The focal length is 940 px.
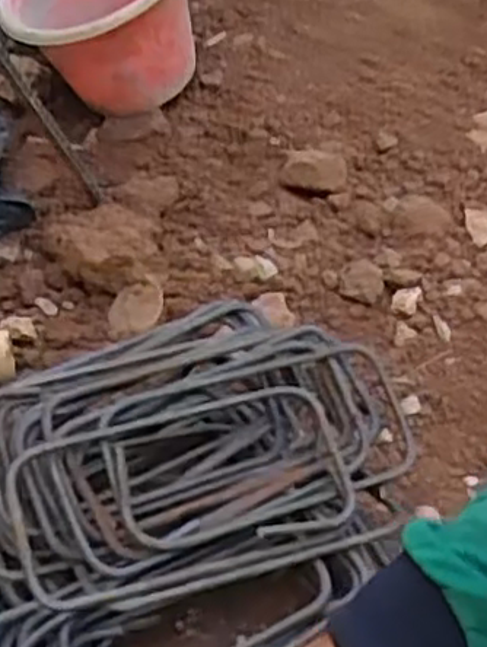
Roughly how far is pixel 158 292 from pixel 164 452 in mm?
280

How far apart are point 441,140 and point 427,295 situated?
282 millimetres

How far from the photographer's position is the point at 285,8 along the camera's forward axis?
1505 millimetres

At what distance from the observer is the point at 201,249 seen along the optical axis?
3.627 ft

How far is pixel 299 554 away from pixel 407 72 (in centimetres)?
83.7

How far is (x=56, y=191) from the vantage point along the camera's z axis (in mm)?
1263

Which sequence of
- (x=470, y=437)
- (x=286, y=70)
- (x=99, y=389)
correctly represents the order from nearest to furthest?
(x=99, y=389) → (x=470, y=437) → (x=286, y=70)

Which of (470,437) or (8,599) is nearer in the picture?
(8,599)

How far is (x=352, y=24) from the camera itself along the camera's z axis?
1.43 meters

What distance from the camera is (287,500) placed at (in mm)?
722

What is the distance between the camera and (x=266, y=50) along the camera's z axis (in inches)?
56.78

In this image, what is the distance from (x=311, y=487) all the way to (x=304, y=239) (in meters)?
0.44

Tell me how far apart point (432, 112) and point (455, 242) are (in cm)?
25.9

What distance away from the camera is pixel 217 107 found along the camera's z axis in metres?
1.33

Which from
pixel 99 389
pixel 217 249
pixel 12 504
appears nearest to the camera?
pixel 12 504

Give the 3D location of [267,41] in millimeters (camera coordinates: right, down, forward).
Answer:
(38, -448, 1455)

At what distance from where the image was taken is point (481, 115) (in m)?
1.24

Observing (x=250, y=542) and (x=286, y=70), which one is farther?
(x=286, y=70)

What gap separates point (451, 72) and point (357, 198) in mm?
297

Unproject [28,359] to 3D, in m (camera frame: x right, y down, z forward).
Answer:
(-0.240, 0.039, 1.055)

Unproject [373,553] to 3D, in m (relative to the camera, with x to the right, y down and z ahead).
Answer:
(0.096, 0.167, 0.706)

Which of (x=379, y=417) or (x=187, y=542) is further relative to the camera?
(x=379, y=417)

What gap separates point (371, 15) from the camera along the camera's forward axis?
1439 mm
